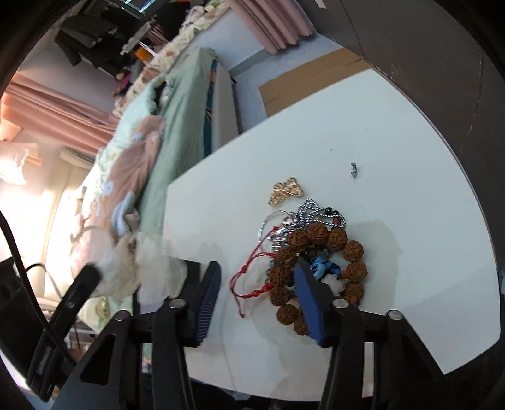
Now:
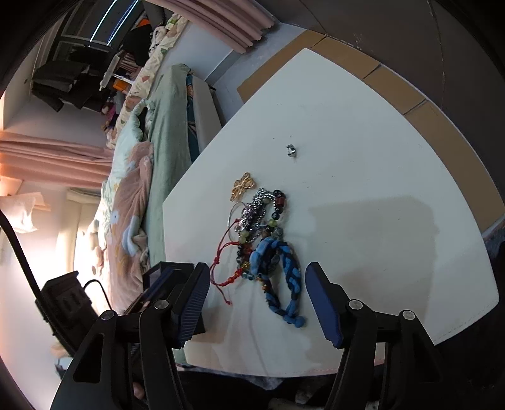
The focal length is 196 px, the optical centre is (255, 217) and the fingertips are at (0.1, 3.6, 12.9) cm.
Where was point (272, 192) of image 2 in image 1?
[323, 208]
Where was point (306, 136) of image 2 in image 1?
[371, 159]
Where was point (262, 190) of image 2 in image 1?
[310, 202]
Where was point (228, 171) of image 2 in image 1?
[268, 169]
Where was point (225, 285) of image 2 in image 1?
[247, 297]
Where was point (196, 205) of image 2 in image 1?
[217, 197]
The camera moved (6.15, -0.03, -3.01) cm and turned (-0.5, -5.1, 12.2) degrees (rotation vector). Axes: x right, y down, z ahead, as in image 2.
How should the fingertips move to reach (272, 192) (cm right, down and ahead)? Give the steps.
In image 1: (323, 208)
Lens distortion: small
Corrected for the turn = (323, 208) rotated by (0.5, 5.1, -12.2) degrees = (339, 189)
Parallax in x = 339 - 272 = 67 px
Pixels from centre = 339 - 255 = 84 px
Depth = (focal length · move right - pixels from centre · move ahead) / parallax = (196 · 6.15 - 84 · (-3.01)) / 67 = (1205.4 - (-252.84)) / 67 = 1458.24 / 67 = 21.8 cm
Right of the camera = (x - centre x) · depth / focal length = (272 - 255) · 21.8 / 196 = 1.9 cm
Down from the camera = (y - centre y) · depth / focal length = (192 - 217) · 21.8 / 196 = -2.8 cm
From the fingertips = (right, down, depth) - fingertips = (1.9, -2.8, 21.8) - (0.1, 3.6, 12.9) = (1.8, -6.4, 8.9) cm
Between the fingers? no
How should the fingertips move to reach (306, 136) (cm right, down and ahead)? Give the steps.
In image 1: (371, 159)
Lens distortion: too large to triangulate
Depth ≈ 18.6 cm
Right of the camera ≈ 5.4 cm
Down from the camera ≈ -8.4 cm
From the fingertips = (right, down, depth) - fingertips = (5.4, -8.4, 18.6) - (0.1, 3.6, 12.9) = (5.3, -12.0, 5.7) cm
Between the fingers? no
